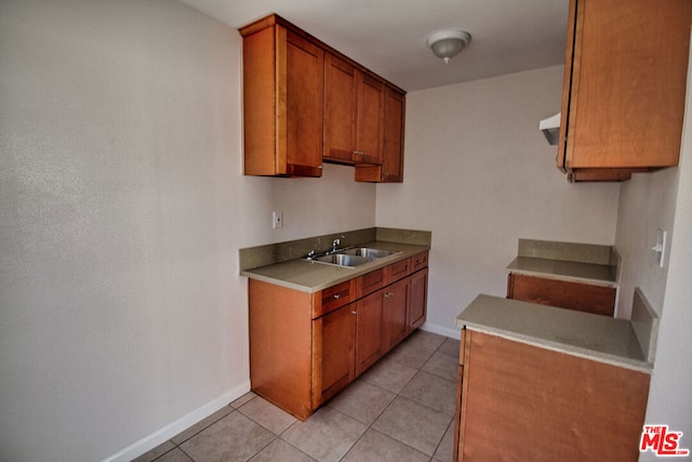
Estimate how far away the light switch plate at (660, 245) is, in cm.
113.6
